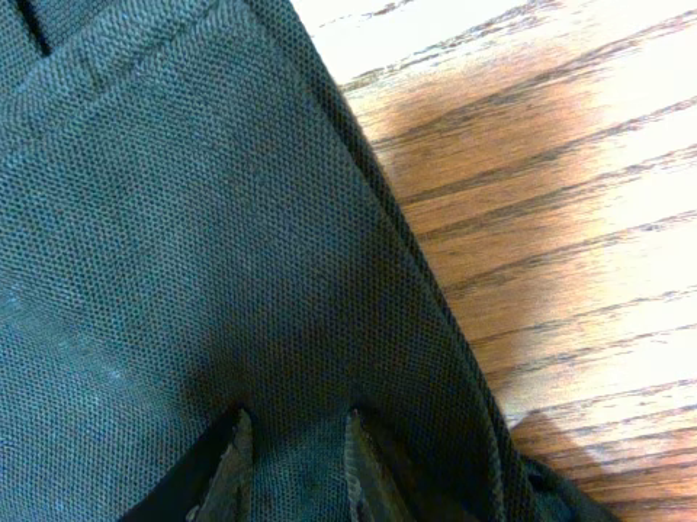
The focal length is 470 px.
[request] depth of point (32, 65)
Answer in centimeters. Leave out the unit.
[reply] 8
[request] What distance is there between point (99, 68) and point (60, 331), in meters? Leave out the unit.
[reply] 0.05
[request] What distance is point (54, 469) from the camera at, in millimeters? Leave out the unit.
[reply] 100
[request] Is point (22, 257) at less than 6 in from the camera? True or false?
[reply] true
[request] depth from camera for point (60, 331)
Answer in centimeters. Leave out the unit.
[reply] 9
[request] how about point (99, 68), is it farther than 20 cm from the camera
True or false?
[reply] false
